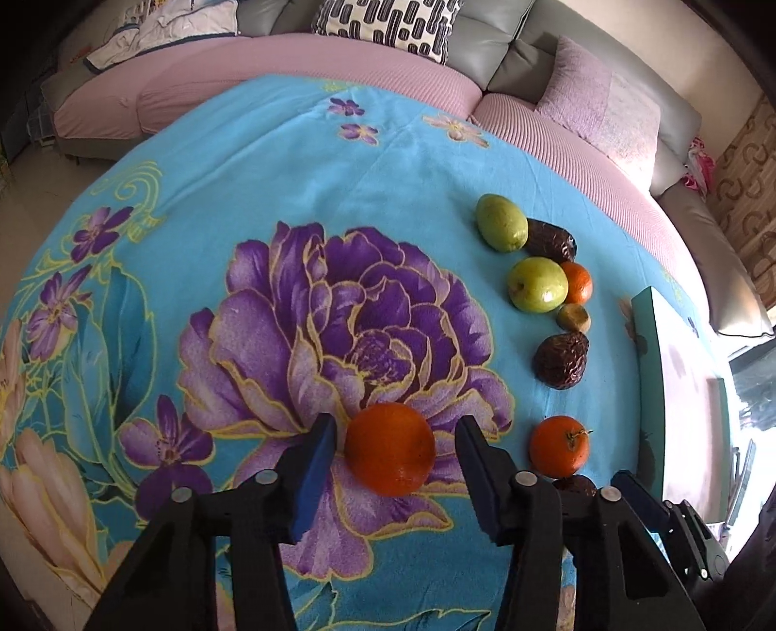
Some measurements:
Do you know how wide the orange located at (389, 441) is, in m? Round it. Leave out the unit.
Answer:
0.04
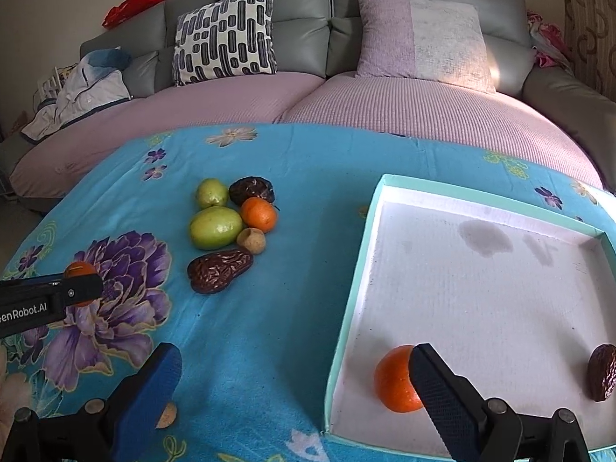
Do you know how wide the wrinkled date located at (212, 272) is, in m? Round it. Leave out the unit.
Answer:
0.03
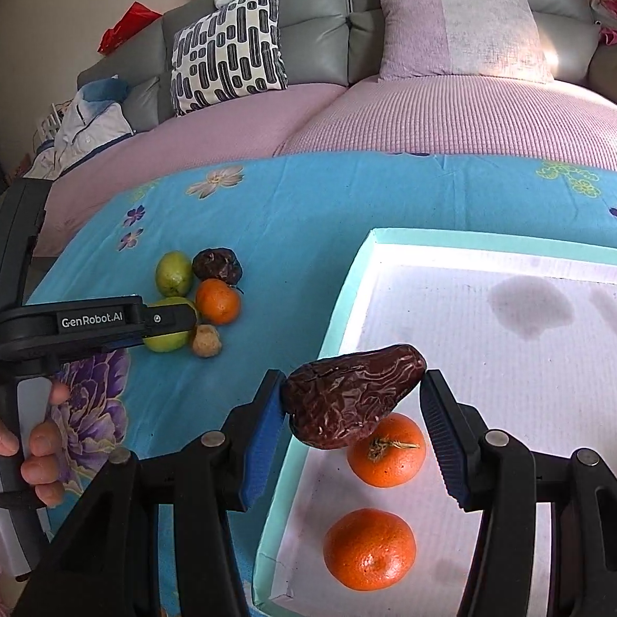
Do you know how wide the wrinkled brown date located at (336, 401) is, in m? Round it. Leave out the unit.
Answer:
0.03
